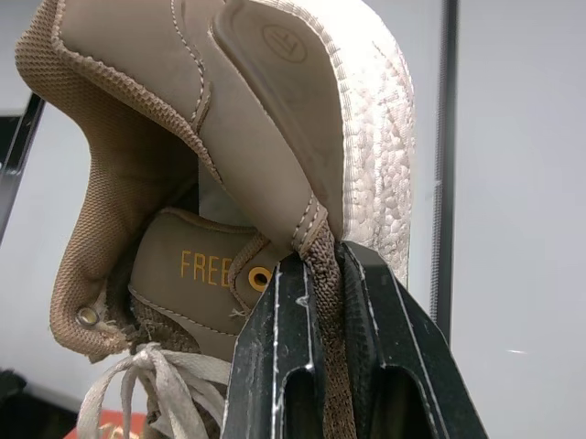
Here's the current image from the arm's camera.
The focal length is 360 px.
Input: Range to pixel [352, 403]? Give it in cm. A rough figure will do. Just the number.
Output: 7
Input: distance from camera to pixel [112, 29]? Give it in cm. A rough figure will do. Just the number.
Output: 8
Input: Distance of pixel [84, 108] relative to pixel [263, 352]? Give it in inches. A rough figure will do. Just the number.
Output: 3
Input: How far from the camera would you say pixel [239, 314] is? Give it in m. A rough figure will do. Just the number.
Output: 0.11
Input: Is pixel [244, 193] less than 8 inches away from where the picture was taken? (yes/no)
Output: yes
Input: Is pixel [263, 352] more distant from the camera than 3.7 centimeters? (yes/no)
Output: yes
